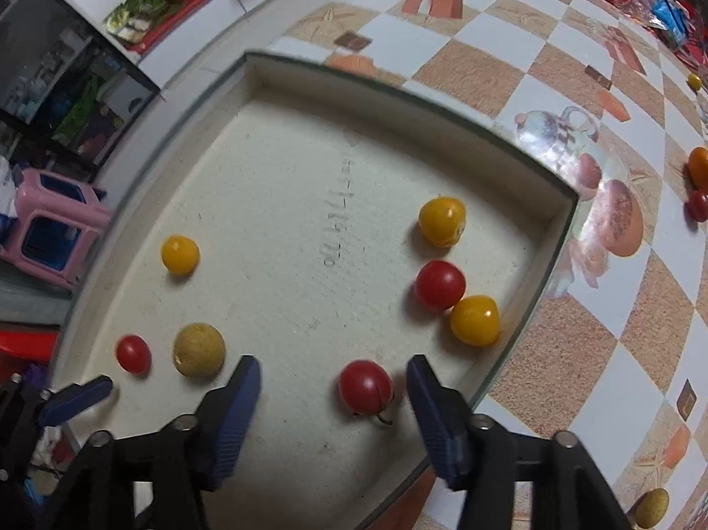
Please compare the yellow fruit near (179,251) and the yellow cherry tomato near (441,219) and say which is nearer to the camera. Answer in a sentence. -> The nearer to the camera, of the yellow fruit near (179,251) and the yellow cherry tomato near (441,219), is the yellow cherry tomato.
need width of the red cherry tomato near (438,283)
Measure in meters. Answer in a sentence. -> The estimated width of the red cherry tomato near (438,283) is 0.020m.
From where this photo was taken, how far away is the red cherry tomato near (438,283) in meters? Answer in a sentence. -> The depth of the red cherry tomato near (438,283) is 0.118m.
